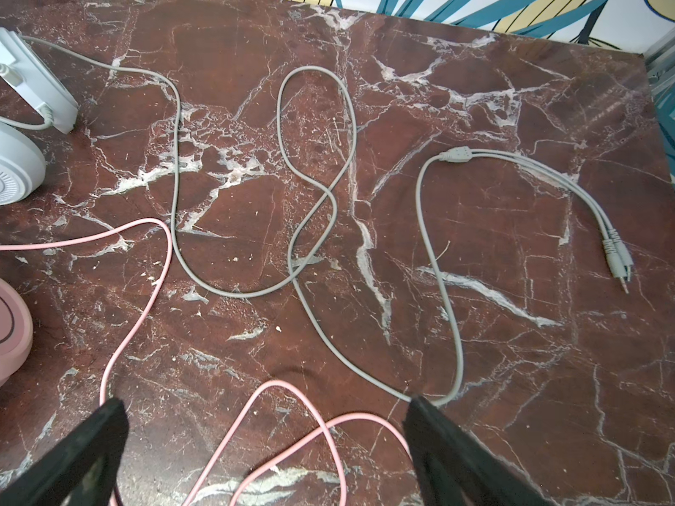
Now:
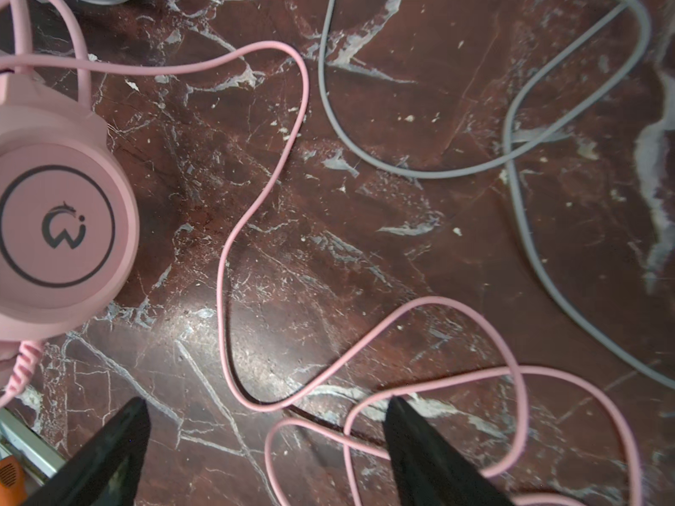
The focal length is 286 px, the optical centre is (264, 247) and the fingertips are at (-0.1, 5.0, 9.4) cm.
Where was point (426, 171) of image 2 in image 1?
[252, 292]
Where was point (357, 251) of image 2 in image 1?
[215, 359]
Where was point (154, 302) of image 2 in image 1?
[36, 456]
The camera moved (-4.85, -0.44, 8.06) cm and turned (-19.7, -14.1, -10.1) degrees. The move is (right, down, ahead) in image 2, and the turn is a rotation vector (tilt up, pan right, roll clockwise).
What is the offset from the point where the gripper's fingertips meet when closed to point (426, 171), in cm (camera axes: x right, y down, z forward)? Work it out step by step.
Same point in image 1: (252, 292)
Lens distortion: small
Corrected for the turn = (252, 292) rotated by (19.7, 14.1, 10.1) degrees = (325, 196)
Shift in x = 325 − 426 = -101 px
Pixels from centre = 325 − 264 = 61 px
Depth = (focal length × move right − pixels from centre × move ahead) / shift = (286 × (-4.85) − 61 × 8.06) / (-101) = (-1387.1 − 491.66) / (-101) = -1878.76 / (-101) = 18.6 cm
Right of the camera ≈ 10.6 cm
Down from the camera ≈ -4.6 cm
Offset = (right, down, depth) − fingertips = (10.6, -4.6, 18.6) − (-0.1, 5.0, 9.4) = (10.7, -9.6, 9.2) cm
Between the fingers? no
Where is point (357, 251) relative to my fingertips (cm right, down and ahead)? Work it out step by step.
Same point in image 1: (215, 359)
Lens distortion: small
Corrected for the turn = (215, 359) rotated by (19.7, 14.1, 10.1) degrees = (278, 251)
Shift in x = 278 − 357 = -79 px
Pixels from centre = 278 − 264 = 14 px
Depth = (focal length × move right − pixels from centre × move ahead) / shift = (286 × (-4.85) − 14 × 8.06) / (-79) = (-1387.1 − 112.84) / (-79) = -1499.94 / (-79) = 19.0 cm
Right of the camera = (x − centre x) × depth / focal length = (357 − 264) × 19.0 / 286 = 6.2 cm
Down from the camera = (y − centre y) × depth / focal length = (251 − 247) × 19.0 / 286 = 0.3 cm
Offset = (right, down, depth) − fingertips = (6.2, 0.3, 19.0) − (-0.1, 5.0, 9.4) = (6.3, -4.7, 9.6) cm
Between the fingers? no
